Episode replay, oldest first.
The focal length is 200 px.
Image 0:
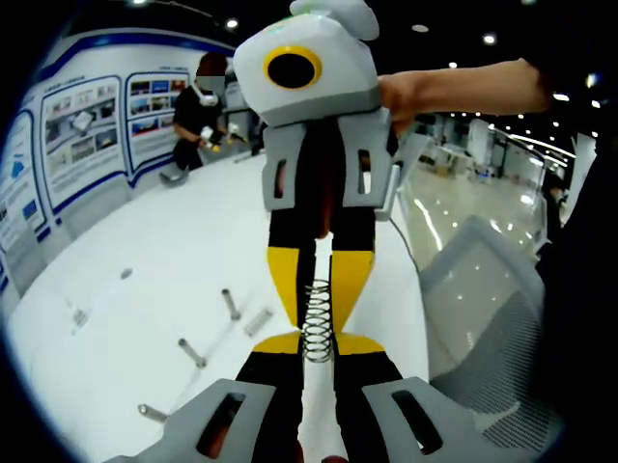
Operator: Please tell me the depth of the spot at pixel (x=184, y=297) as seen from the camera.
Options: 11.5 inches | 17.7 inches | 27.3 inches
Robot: 11.5 inches
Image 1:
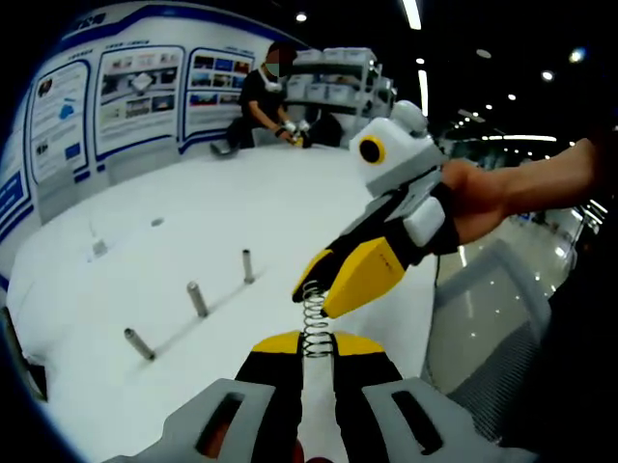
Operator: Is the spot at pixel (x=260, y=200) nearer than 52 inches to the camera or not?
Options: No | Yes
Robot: Yes
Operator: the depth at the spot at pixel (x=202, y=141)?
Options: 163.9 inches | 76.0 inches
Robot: 76.0 inches
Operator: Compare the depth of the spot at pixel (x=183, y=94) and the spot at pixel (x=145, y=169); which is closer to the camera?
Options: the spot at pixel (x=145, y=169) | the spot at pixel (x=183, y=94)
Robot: the spot at pixel (x=145, y=169)
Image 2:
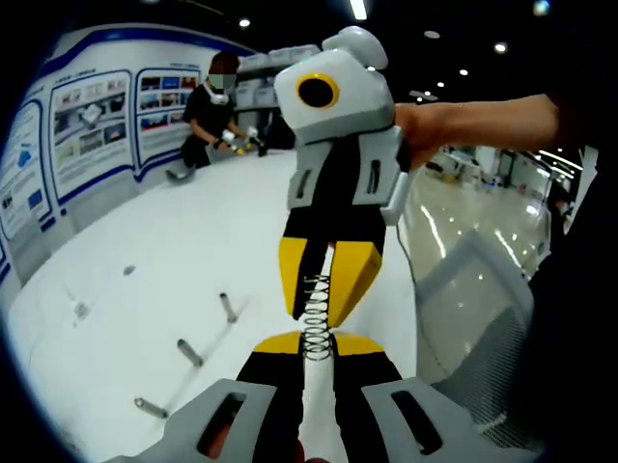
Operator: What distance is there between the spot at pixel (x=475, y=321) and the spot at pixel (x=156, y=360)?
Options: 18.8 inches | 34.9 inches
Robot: 18.8 inches
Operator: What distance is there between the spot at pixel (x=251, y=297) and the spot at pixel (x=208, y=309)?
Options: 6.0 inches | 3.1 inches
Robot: 3.1 inches
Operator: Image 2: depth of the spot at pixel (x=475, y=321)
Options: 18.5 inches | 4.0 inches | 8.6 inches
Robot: 8.6 inches
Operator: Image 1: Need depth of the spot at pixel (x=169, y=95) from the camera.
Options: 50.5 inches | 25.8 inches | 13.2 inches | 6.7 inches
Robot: 50.5 inches
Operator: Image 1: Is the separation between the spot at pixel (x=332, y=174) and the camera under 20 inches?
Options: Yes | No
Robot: No
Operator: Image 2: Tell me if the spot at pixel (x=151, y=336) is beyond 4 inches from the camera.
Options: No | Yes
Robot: Yes
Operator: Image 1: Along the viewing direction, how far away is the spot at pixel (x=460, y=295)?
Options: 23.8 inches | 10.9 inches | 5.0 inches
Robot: 10.9 inches
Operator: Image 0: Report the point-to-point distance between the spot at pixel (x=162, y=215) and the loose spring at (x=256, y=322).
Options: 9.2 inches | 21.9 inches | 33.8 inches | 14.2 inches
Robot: 21.9 inches
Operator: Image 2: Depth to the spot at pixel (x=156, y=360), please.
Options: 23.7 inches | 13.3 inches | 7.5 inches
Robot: 7.5 inches
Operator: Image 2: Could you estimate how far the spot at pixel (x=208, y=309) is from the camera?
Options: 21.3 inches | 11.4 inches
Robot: 11.4 inches
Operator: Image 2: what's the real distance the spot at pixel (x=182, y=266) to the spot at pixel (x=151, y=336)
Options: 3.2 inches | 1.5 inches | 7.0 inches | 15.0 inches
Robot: 7.0 inches
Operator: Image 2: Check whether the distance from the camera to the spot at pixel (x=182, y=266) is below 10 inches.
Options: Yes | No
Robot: No
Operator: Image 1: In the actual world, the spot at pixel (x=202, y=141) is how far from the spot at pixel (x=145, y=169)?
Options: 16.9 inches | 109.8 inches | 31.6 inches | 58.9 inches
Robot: 58.9 inches
